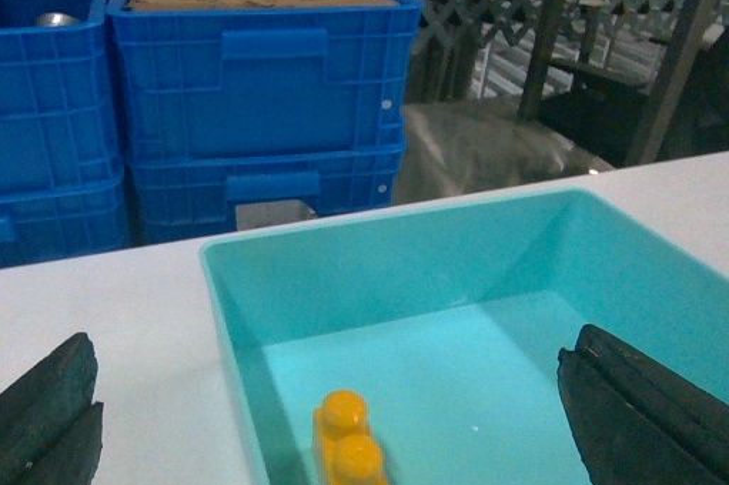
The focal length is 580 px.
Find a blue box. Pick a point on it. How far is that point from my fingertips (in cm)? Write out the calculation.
Where the fingertips would meet: at (337, 341), depth ≈ 10.0 cm
Blue box: at (230, 83), depth ≈ 59.4 cm
Forward = object depth - fingertip depth = 59.4 - 10.0 = 49.4 cm
Right of the fingertips ≈ -6.7 cm
Down from the fingertips ≈ -15.4 cm
Total distance = √(forward² + right² + down²) = √(49.4² + (-6.7)² + (-15.4)²) = 52.2 cm
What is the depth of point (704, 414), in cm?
7.5
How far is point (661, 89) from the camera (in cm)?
113.5
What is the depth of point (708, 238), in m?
0.593
